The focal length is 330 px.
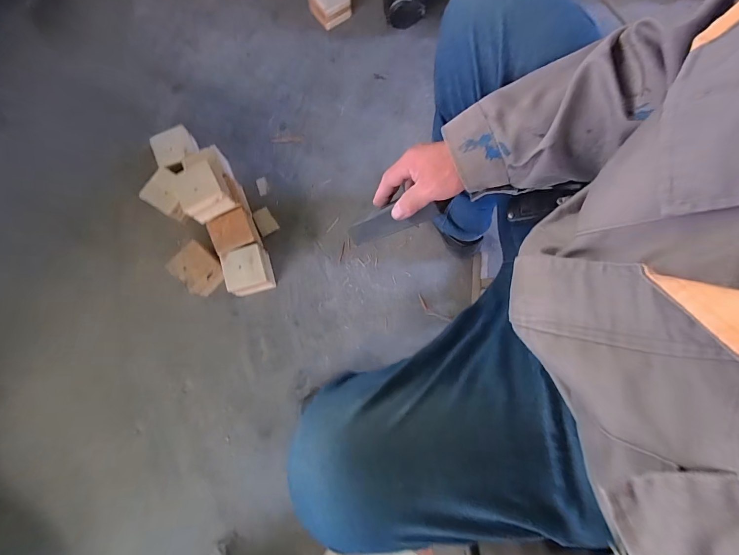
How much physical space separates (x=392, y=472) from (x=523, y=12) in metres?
0.504

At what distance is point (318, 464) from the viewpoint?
277mm

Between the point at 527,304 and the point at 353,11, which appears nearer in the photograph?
the point at 527,304

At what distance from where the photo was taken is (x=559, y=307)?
252 millimetres

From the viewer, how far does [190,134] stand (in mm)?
879

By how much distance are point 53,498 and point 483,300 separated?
3.652 ft

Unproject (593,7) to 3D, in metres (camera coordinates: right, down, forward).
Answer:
(0.626, -0.758, 0.941)

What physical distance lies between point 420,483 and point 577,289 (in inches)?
7.53

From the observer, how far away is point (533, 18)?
394mm

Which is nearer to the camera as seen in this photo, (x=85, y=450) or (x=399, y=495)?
(x=399, y=495)

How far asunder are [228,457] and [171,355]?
285 mm

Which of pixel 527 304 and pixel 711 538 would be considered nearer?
pixel 711 538

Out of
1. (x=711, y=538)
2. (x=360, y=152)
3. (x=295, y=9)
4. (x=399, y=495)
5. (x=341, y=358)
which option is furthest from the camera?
(x=295, y=9)

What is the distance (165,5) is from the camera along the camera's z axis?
3.294ft

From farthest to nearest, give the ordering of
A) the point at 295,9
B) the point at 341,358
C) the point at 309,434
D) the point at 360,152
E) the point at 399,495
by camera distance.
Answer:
the point at 295,9 → the point at 360,152 → the point at 341,358 → the point at 309,434 → the point at 399,495

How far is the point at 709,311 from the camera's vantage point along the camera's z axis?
154 mm

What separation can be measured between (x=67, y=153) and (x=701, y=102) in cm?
143.9

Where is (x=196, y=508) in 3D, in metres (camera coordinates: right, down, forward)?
(-0.402, 0.534, 0.773)

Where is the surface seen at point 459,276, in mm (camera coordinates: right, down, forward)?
(216, -3, 809)

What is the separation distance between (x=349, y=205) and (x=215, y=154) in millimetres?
346

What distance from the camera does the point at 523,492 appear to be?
11.12 inches

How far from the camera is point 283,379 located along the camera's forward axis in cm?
77.9

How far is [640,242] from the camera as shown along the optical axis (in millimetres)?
233
